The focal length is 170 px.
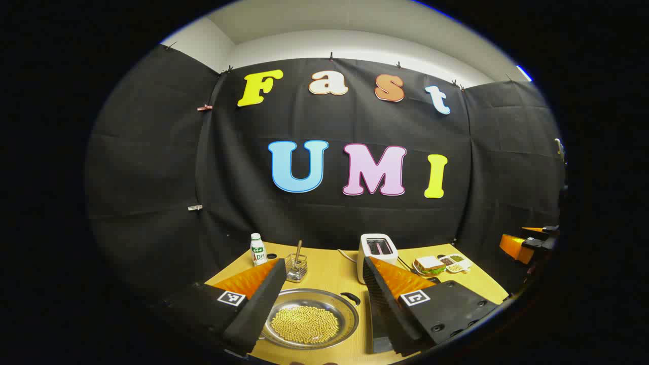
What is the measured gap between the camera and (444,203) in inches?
34.69

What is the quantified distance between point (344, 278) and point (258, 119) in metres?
1.04

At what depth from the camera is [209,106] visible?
782mm

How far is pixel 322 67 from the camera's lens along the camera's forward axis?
81.4 centimetres

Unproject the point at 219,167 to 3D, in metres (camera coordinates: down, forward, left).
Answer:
(-0.125, 0.850, 0.643)

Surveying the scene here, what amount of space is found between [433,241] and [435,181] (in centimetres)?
48.2

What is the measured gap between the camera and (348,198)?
89.9 cm

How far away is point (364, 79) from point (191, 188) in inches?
53.14

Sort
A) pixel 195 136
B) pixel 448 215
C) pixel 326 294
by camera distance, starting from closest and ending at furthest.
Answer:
pixel 326 294 → pixel 195 136 → pixel 448 215

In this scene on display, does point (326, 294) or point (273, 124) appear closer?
point (326, 294)

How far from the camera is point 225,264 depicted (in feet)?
2.80

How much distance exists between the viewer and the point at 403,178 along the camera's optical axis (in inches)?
34.52

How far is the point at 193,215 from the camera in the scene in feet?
2.46

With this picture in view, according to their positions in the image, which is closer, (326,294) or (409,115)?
(326,294)

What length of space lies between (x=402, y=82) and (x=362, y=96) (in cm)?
34.9

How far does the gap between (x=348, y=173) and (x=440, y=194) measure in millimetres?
665

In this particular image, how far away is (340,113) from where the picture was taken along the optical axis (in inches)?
33.65

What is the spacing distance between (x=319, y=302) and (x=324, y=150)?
803 millimetres

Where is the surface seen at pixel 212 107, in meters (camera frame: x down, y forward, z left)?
(-0.613, 0.800, 0.768)

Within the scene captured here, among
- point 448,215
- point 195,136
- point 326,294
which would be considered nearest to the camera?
point 326,294

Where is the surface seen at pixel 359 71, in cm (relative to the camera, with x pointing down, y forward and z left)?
(-86.1, 81.0, -24.2)

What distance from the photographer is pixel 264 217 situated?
2.912 ft

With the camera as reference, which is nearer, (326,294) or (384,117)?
(326,294)
